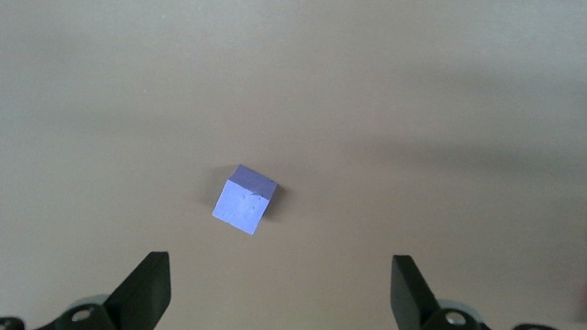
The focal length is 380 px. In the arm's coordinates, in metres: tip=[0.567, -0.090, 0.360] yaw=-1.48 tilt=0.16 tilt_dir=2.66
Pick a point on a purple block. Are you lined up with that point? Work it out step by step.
Purple block: pixel (248, 191)
Where the gripper would land: (320, 119)
Gap right in the picture ≈ -0.092 m
Gap up in the picture ≈ -0.085 m
Picture right, in the arm's axes = (cos(yaw), sin(yaw)) = (cos(-1.48), sin(-1.48)) = (0.091, -0.996)
Picture up, in the arm's axes = (-sin(yaw), cos(yaw)) = (0.996, 0.091)
Move = gap right · picture right + gap up · picture up = -0.092 · (0.091, -0.996) + (-0.085) · (0.996, 0.091) = (-0.093, 0.084) m
Goal = tip + move = (0.567, -0.090) + (-0.093, 0.084) = (0.474, -0.006) m
Length of the move = √((-0.093)² + 0.084²) = 0.125 m
Lined up (within 0.02 m)? 0.125 ≥ 0.02, so no
